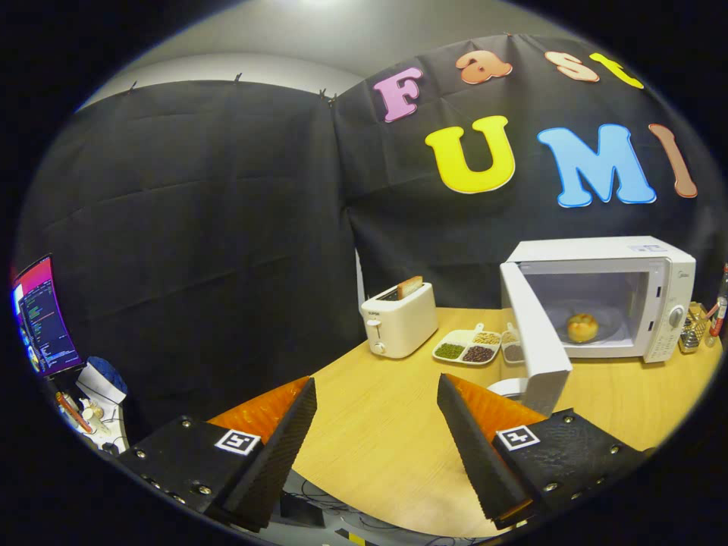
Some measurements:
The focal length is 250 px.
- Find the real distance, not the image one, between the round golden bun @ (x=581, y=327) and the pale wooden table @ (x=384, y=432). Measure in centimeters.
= 43.4
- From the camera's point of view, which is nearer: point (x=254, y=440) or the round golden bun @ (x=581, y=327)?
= point (x=254, y=440)
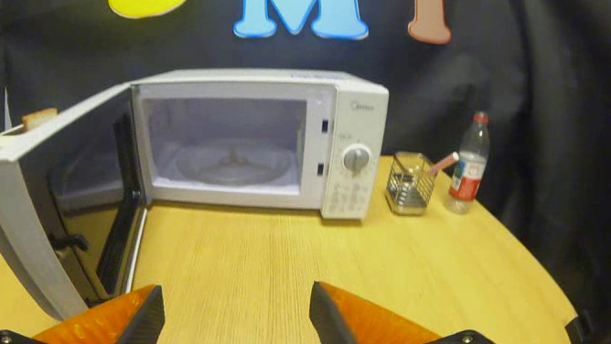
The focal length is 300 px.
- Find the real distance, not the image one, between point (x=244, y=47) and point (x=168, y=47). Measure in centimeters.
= 21.2
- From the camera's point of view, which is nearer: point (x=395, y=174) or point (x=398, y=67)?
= point (x=395, y=174)
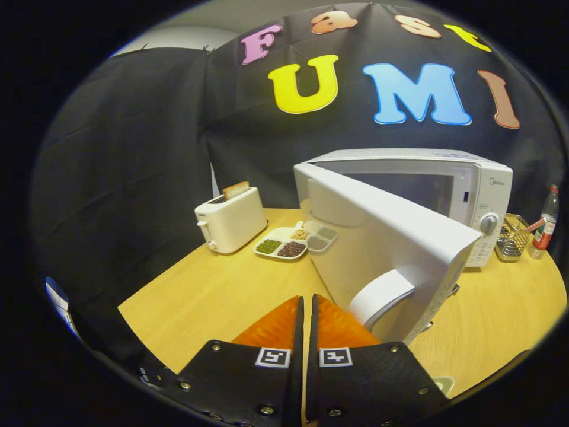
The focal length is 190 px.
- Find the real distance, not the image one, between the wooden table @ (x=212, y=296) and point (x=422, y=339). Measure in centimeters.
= 42.0
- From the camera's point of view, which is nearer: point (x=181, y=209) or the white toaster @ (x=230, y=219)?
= white toaster @ (x=230, y=219)
